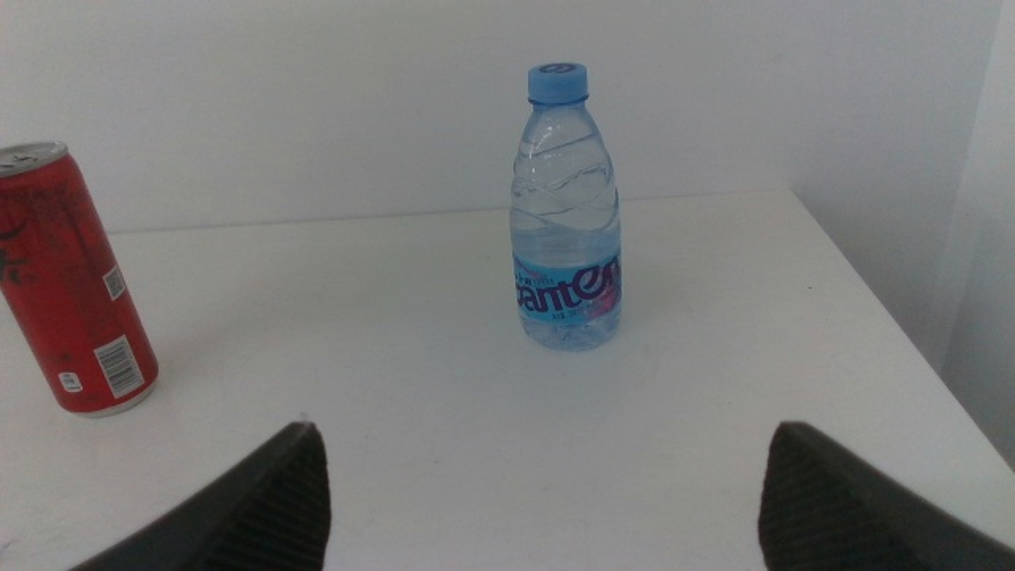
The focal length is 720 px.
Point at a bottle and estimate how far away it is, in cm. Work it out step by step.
Location: (565, 200)
Opposite edges: (561, 63), (567, 349)
Span in pixels = √((567 - 561)² + (349 - 63)²) = 286 px
Actual span ≈ 16.4 cm
Distance = focal length × actual span / span in pixels = 720 × 16.4 / 286 = 41.3 cm
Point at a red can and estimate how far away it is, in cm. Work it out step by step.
Location: (61, 278)
Opposite edges: (8, 148), (114, 413)
Span in pixels = √((114 - 8)² + (413 - 148)²) = 285 px
Actual span ≈ 15.6 cm
Distance = focal length × actual span / span in pixels = 720 × 15.6 / 285 = 39.4 cm
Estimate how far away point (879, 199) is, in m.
0.639
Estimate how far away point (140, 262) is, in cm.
60.7
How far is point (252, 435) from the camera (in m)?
0.397
